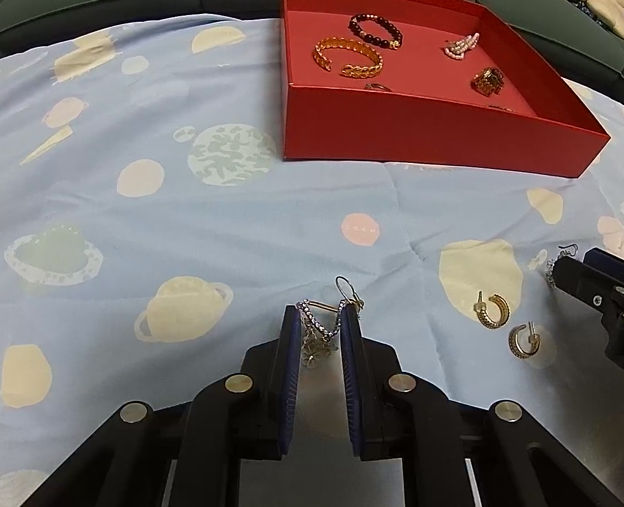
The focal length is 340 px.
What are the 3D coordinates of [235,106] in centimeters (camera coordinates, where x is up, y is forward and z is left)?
(9.7, 21.1, 5.1)

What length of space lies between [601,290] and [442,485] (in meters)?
0.137

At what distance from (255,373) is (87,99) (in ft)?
0.817

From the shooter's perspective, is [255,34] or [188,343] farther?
[255,34]

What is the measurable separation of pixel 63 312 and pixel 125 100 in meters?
0.159

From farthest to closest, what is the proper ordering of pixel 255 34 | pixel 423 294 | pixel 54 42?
1. pixel 54 42
2. pixel 255 34
3. pixel 423 294

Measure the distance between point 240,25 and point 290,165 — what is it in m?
0.203

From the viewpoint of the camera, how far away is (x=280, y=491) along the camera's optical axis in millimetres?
108

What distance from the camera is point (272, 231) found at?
0.166 meters

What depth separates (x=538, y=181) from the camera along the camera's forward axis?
20.7 centimetres

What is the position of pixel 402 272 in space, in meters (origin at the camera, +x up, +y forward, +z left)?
(-0.009, 0.161, -0.043)

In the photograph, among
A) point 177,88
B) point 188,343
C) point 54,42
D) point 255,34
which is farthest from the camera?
point 54,42

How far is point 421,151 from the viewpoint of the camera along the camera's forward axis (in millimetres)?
190

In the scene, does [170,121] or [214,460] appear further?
[170,121]

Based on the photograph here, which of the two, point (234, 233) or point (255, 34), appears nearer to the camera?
point (234, 233)

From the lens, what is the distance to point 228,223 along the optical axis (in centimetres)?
16.6

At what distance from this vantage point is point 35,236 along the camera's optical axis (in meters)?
0.149

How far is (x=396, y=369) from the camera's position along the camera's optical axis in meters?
0.084

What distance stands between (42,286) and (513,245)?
257 millimetres

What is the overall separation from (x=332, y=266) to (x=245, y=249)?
4.1cm

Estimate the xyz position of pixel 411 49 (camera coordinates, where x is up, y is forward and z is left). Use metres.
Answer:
(0.199, 0.286, -0.097)

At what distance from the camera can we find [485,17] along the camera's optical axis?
11.62 inches

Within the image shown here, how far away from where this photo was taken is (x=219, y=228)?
0.540ft
